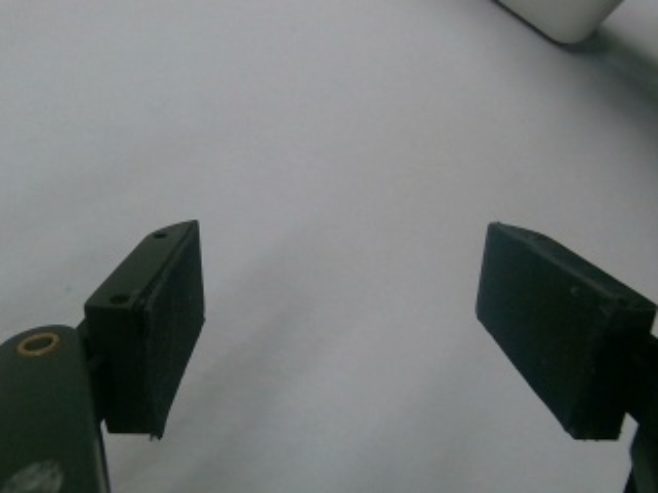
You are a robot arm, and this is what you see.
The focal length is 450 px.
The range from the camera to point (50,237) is 150 mm.
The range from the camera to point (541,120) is 281 mm.
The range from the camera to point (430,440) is 158 mm.
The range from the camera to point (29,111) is 173 mm.
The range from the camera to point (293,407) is 148 mm.
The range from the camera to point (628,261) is 239 mm.
